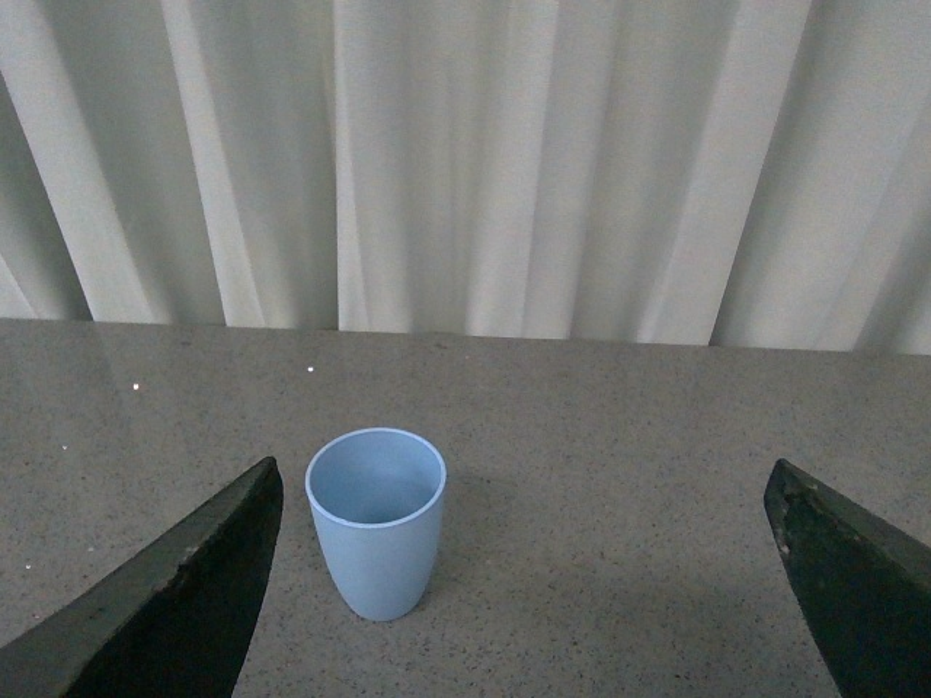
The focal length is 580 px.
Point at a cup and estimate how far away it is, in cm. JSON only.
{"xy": [376, 480], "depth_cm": 38.5}
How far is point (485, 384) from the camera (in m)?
0.596
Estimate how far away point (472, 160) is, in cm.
58.7
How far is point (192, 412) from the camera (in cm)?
54.9
